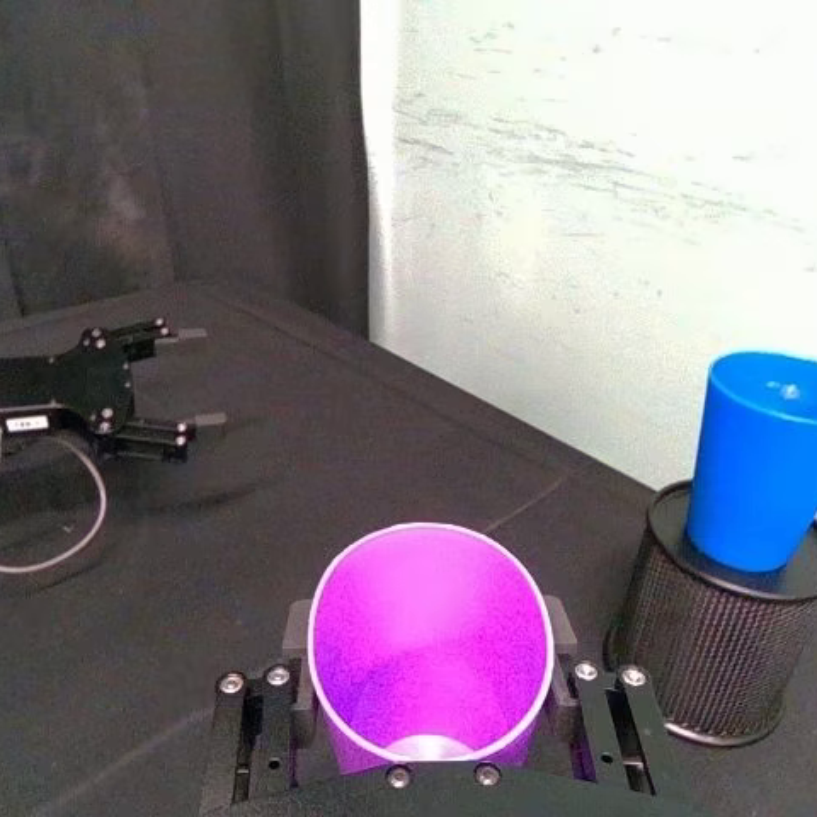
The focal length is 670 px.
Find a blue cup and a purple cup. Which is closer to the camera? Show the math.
Blue cup: pixel (788, 421), depth ≈ 24.4 cm
Purple cup: pixel (433, 651), depth ≈ 17.2 cm
Compare the depths: 17.2 < 24.4
Answer: purple cup
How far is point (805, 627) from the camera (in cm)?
28.6
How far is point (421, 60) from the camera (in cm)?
90.0
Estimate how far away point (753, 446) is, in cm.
25.8
